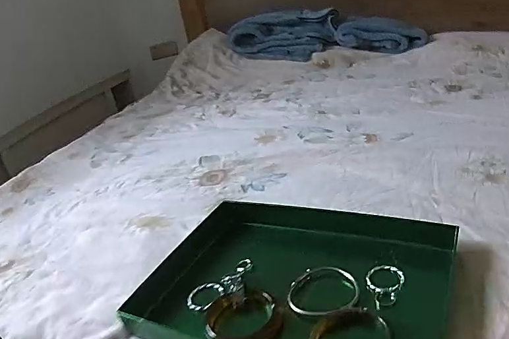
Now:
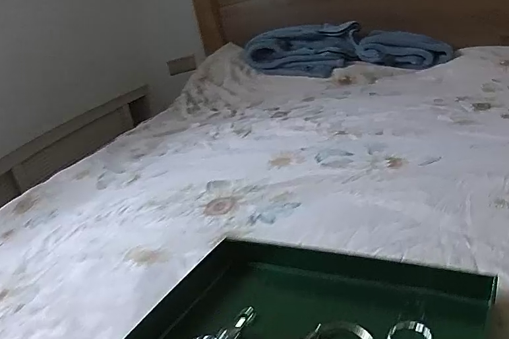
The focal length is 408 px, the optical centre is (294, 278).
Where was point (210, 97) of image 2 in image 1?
[194, 80]
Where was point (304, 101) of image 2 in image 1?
[284, 83]
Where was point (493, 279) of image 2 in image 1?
[456, 228]
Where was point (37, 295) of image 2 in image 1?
[45, 261]
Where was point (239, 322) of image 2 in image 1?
[239, 269]
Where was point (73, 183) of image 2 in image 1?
[67, 163]
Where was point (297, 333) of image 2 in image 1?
[289, 276]
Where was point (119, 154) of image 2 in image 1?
[109, 136]
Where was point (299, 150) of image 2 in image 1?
[282, 128]
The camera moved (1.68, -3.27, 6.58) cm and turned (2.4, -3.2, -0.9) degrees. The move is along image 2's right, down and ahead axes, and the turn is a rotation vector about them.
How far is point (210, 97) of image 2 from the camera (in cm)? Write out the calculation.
Match in image 1: (194, 80)
Lens distortion: too large to triangulate
Depth by eye ≈ 137.0 cm
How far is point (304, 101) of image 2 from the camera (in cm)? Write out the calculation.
Match in image 1: (284, 83)
Lens distortion: too large to triangulate
Depth by eye ≈ 119.4 cm
